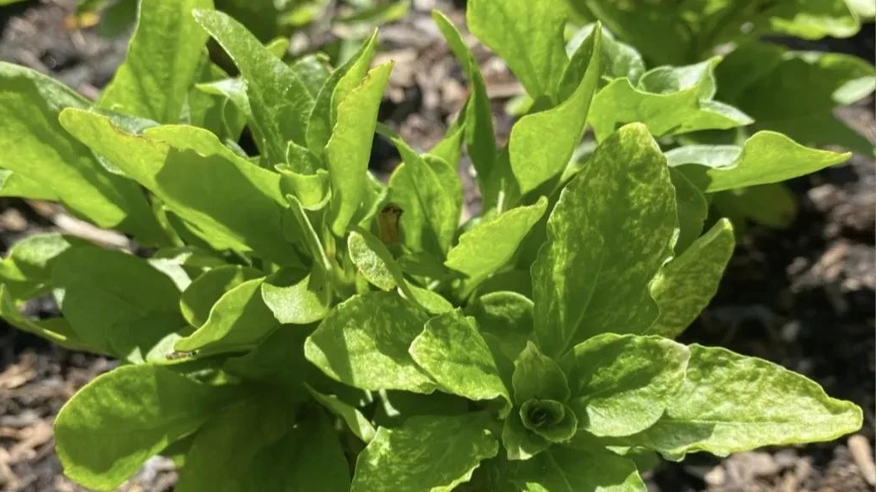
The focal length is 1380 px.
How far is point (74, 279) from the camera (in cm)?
34.7
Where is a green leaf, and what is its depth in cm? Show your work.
Location: (744, 408)
Endpoints: (612, 441), (854, 404)
Apparent size = sqrt((854 - 612)^2 + (441 - 404)^2) = 245 px
Physical size: about 5.4 cm
Distance = focal length * physical size / apparent size = 1380 * 5.4 / 245 = 30.4 cm
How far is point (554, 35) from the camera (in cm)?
34.6
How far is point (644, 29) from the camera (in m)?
0.442
